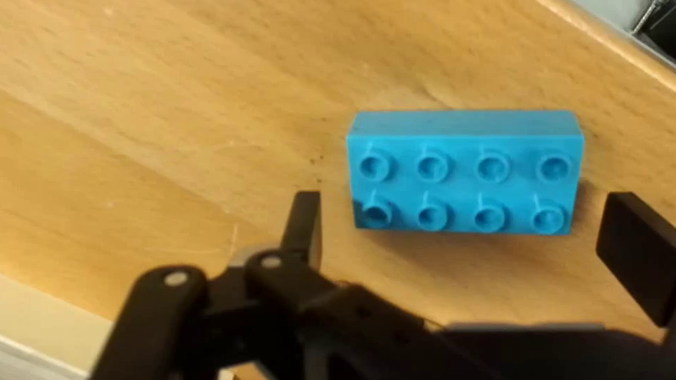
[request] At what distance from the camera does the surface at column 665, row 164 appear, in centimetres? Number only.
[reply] 16.4
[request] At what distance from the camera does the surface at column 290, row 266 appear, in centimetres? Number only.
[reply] 11.3
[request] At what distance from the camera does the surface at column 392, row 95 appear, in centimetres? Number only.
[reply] 17.2
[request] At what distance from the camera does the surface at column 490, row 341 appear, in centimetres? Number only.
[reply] 9.0
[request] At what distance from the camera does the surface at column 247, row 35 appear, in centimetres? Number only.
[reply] 17.2
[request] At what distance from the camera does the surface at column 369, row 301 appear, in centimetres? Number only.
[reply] 9.2
